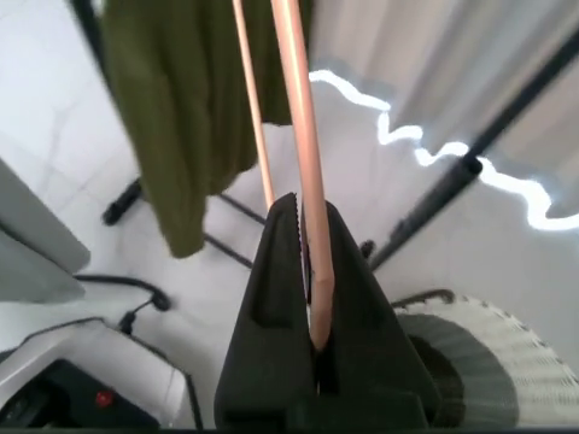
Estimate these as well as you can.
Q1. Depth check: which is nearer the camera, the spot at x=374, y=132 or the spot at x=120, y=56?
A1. the spot at x=120, y=56

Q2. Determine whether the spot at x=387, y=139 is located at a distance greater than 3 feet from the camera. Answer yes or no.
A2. yes

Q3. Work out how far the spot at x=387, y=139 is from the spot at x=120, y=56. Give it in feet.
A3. ~3.8 feet

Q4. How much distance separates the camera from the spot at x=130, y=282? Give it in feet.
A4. ~3.6 feet

